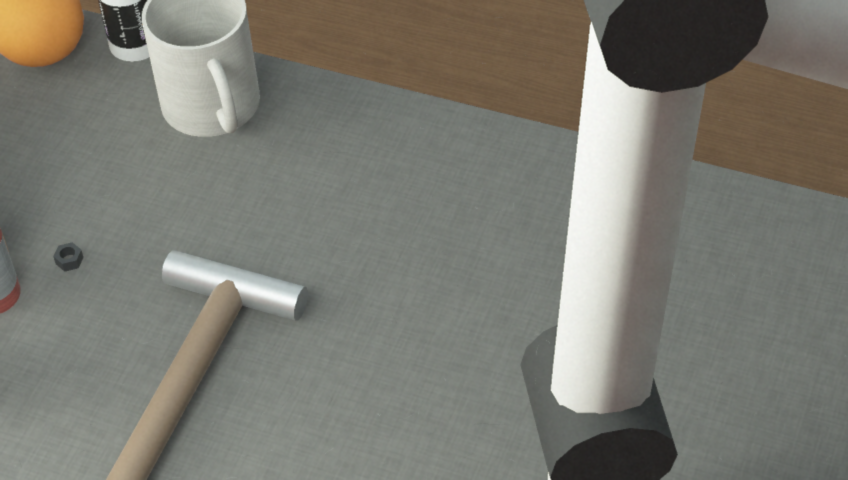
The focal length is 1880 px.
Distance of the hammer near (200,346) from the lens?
Roughly 1.39 m from the viewpoint.

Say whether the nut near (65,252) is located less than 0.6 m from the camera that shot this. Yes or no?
no

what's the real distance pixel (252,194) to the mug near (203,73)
It's about 0.10 m.

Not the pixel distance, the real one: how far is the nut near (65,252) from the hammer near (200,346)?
It comes to 0.16 m.

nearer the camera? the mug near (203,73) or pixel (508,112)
It looks like the mug near (203,73) is nearer.

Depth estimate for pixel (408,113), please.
1.56 m from the camera.

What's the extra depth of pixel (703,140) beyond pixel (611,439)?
Depth difference is 1.30 m.

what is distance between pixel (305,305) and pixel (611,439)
roughly 0.40 m

